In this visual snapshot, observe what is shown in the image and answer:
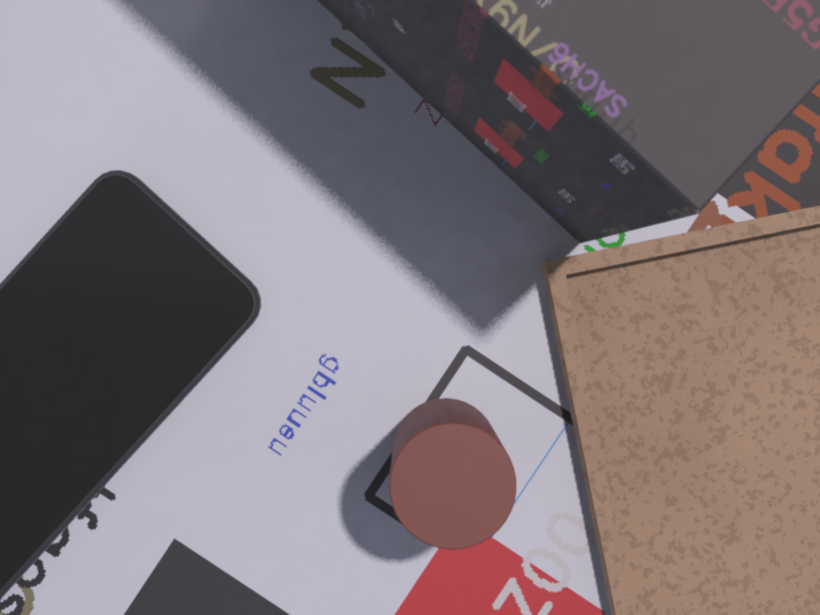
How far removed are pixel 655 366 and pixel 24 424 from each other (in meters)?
0.230

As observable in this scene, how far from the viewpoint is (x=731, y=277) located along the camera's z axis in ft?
1.615

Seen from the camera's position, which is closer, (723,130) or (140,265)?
(723,130)

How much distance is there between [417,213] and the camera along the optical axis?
19.49 inches

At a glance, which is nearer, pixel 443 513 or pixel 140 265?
pixel 443 513

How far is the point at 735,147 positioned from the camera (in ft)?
0.953

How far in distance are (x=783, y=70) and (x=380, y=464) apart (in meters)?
0.250

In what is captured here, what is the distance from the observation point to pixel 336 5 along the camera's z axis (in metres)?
0.463

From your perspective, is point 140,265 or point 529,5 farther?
point 140,265

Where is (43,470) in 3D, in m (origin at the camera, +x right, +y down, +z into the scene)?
(-0.133, 0.059, 0.488)

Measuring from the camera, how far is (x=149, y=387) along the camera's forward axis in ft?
1.600

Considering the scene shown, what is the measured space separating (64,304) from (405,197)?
130 millimetres

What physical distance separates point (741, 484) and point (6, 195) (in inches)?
11.41

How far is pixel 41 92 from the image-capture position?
494 mm

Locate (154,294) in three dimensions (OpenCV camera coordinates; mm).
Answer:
(-92, -5, 487)

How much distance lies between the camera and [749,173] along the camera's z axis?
19.48 inches

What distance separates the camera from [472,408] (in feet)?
1.573
